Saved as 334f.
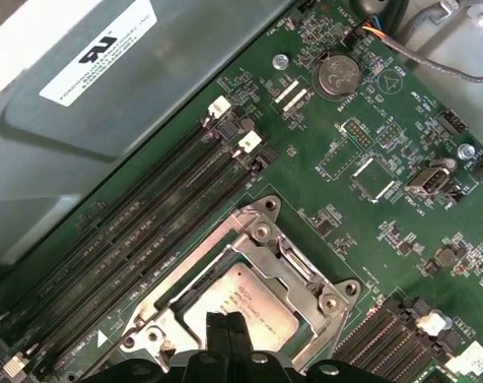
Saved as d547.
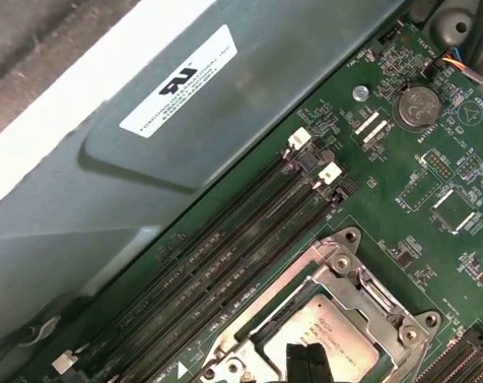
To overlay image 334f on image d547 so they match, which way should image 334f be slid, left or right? right
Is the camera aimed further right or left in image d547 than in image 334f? left
